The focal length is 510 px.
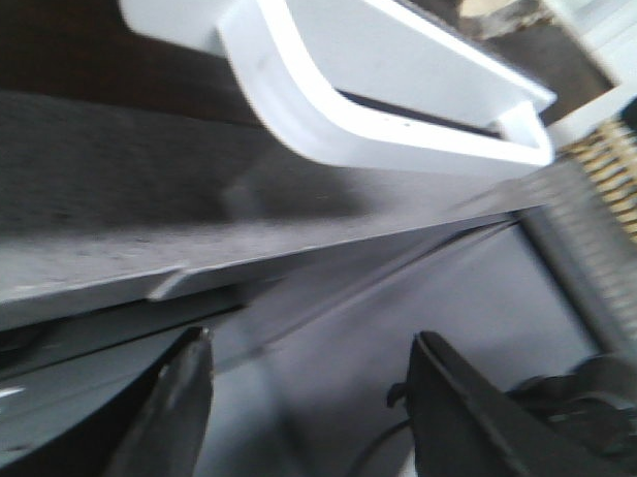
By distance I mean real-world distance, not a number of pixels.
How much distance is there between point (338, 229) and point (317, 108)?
0.271 meters

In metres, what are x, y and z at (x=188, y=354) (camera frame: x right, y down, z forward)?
(-0.025, 0.022, 0.098)

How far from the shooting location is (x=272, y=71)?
0.318 ft

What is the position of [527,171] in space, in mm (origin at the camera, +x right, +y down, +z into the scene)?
(79, -25, 194)

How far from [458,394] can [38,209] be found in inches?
7.71

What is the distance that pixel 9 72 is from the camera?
9.5 cm

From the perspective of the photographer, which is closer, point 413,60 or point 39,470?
point 39,470

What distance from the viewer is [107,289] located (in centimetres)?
23.4

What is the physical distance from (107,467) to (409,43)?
117 mm

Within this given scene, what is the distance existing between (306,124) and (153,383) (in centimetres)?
5.4

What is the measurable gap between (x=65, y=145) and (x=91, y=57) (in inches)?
6.28

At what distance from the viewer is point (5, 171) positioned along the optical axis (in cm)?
21.4

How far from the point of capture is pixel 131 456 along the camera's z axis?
68 millimetres

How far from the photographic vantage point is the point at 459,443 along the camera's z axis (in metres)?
0.087

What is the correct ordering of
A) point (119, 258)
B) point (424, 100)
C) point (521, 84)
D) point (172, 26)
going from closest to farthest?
point (172, 26)
point (424, 100)
point (521, 84)
point (119, 258)

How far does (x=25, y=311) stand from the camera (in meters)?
0.209

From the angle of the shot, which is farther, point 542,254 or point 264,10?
point 542,254

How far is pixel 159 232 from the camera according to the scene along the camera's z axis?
0.254m

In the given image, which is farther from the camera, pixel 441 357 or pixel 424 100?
pixel 424 100

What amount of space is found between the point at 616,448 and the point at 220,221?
0.261 meters

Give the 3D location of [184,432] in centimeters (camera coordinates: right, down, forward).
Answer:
(-2.4, 3.4, 9.1)

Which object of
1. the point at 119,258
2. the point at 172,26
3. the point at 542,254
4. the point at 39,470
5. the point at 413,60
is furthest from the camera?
the point at 542,254

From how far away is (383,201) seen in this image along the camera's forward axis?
44.4cm
